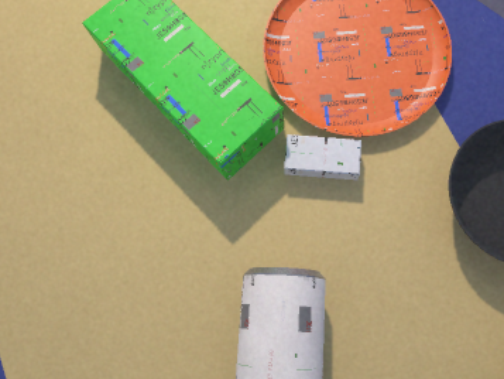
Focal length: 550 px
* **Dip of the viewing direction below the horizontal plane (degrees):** 76
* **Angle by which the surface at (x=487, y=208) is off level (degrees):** 0
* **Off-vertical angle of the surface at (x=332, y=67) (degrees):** 90
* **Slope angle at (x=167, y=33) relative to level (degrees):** 0
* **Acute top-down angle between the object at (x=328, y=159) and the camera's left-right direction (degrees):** 6
